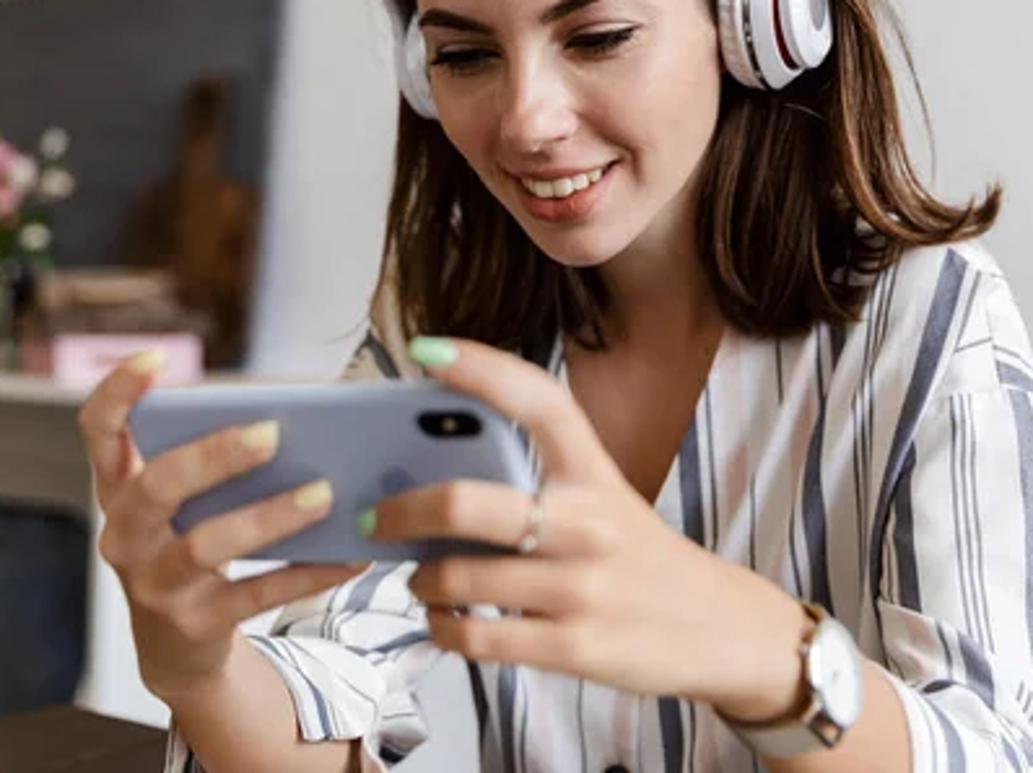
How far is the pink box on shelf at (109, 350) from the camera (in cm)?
227.7
